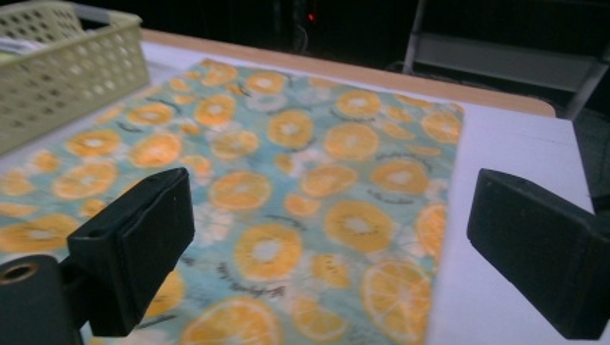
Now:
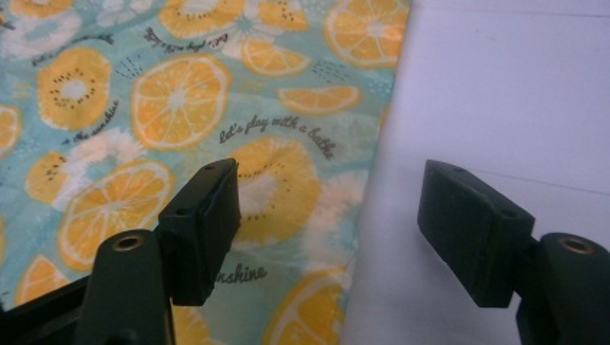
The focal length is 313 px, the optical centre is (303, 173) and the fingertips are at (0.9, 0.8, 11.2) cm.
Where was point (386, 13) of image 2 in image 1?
[451, 123]
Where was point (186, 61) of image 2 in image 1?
[353, 125]
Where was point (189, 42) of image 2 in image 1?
[353, 118]
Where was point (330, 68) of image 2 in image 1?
[425, 140]
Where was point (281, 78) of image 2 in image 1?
[402, 140]
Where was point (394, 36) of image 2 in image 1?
[455, 133]
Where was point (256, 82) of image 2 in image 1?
[392, 140]
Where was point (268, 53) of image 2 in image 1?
[395, 129]
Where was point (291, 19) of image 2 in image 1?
[404, 117]
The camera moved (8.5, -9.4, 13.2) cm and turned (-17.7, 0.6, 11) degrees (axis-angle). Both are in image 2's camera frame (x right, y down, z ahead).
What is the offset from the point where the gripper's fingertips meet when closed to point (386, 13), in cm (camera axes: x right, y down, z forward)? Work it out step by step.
Same point in image 1: (451, 123)
Lens distortion: small
Corrected for the turn = (451, 123) rotated by (17.7, -0.6, -11) degrees = (441, -16)
Parallax in x = 441 - 386 = 55 px
Pixels from centre = 441 - 303 = 138 px
Depth = (focal length × move right - pixels from centre × move ahead) / parallax = (313 × 8.5 - 138 × 13.2) / 55 = (2660.5 - 1821.6) / 55 = 838.9 / 55 = 15.3 cm
Right of the camera = (x - centre x) × depth / focal length = (386 - 303) × 15.3 / 313 = 4.1 cm
Down from the camera = (y - centre y) × depth / focal length = (13 - 173) × 15.3 / 313 = -7.8 cm
Offset = (right, down, depth) - fingertips = (4.1, -7.8, 15.3) - (0.9, 0.8, 11.2) = (3.2, -8.6, 4.1) cm
Would closing now pinch that exact spot? no
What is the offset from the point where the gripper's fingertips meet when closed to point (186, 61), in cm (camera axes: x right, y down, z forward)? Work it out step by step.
Same point in image 1: (353, 125)
Lens distortion: small
Corrected for the turn = (353, 125) rotated by (17.7, -0.6, -11) degrees = (334, 8)
Parallax in x = 334 - 186 = 148 px
Pixels from centre = 334 - 303 = 31 px
Depth = (focal length × move right - pixels from centre × move ahead) / parallax = (313 × 8.5 - 31 × 13.2) / 148 = (2660.5 - 409.2) / 148 = 2251.3 / 148 = 15.2 cm
Right of the camera = (x - centre x) × depth / focal length = (186 - 303) × 15.2 / 313 = -5.7 cm
Down from the camera = (y - centre y) × depth / focal length = (61 - 173) × 15.2 / 313 = -5.4 cm
Offset = (right, down, depth) - fingertips = (-5.7, -5.4, 15.2) - (0.9, 0.8, 11.2) = (-6.6, -6.2, 4.0) cm
Would closing now pinch that exact spot? no
